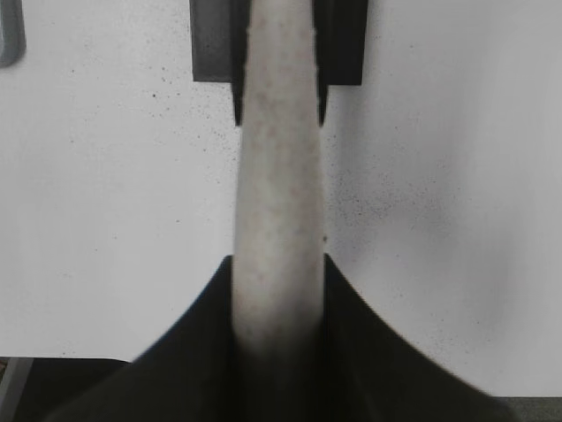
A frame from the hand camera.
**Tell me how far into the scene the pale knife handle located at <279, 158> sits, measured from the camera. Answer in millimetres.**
approx. 81 mm

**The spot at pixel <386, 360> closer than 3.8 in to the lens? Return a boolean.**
true

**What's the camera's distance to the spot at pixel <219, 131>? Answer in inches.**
approx. 8.5 in

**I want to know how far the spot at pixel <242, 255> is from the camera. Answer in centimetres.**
approx. 8.5 cm

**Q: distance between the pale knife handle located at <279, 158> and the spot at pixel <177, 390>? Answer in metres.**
approx. 0.042 m

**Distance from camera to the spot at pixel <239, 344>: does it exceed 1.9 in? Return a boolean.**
true

